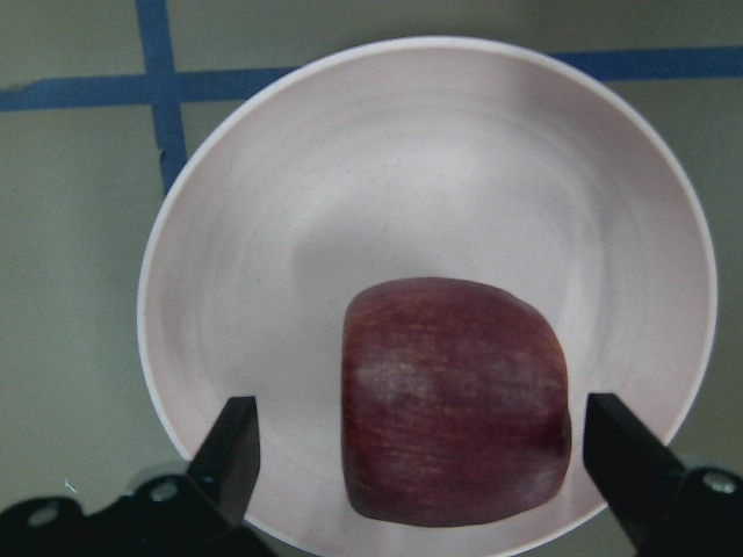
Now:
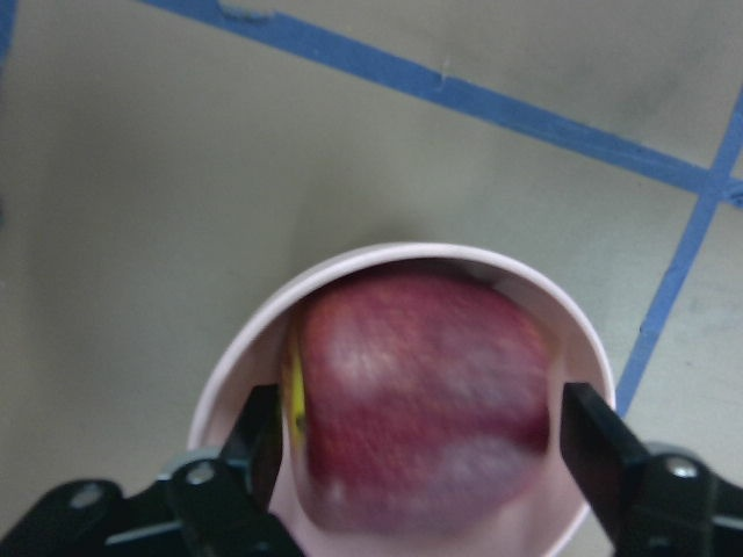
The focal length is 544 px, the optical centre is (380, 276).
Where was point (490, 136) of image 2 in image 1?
out of view
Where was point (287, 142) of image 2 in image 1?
out of view
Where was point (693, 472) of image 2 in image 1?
on the gripper
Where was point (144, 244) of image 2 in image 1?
out of view
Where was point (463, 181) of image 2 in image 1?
out of view
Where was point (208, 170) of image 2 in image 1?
out of view
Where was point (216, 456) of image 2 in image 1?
on the gripper
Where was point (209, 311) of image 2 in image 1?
out of view
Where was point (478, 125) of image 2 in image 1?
out of view
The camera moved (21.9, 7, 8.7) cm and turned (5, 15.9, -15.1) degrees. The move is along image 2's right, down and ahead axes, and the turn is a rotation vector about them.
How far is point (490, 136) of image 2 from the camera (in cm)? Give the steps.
Same point in image 1: out of view, so can't triangulate
Estimated depth ≈ 18.4 cm
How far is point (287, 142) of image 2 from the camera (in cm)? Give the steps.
Same point in image 1: out of view, so can't triangulate
Estimated depth ≈ 17.1 cm
